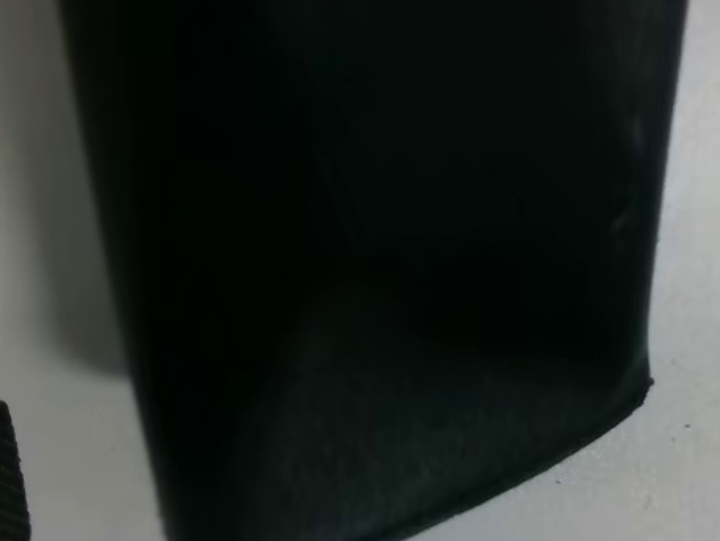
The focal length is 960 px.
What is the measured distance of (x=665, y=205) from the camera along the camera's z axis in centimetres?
14.6

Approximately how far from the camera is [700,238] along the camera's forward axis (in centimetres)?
15.0

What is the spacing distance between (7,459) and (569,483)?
0.308 ft

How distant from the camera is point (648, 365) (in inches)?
6.20

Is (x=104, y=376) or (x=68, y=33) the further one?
(x=104, y=376)

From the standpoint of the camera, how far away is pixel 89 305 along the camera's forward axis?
0.445 ft

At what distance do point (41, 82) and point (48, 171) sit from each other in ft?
0.039

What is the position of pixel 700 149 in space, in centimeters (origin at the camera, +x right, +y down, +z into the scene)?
(5.1, -1.8, 14.2)

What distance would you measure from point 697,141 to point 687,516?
74mm

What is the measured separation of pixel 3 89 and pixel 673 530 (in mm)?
137

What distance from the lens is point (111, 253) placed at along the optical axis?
13.3cm

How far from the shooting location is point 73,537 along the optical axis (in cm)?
15.3

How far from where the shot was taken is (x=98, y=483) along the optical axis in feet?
0.489

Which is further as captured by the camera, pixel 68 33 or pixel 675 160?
pixel 675 160

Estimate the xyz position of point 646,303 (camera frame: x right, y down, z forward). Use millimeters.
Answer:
(45, 5, 149)

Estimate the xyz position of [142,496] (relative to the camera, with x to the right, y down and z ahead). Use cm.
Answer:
(-3.4, 3.5, 15.3)

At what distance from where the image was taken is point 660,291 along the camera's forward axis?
0.153 m

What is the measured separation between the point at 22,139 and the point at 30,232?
0.043ft

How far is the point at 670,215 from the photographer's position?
14.7cm
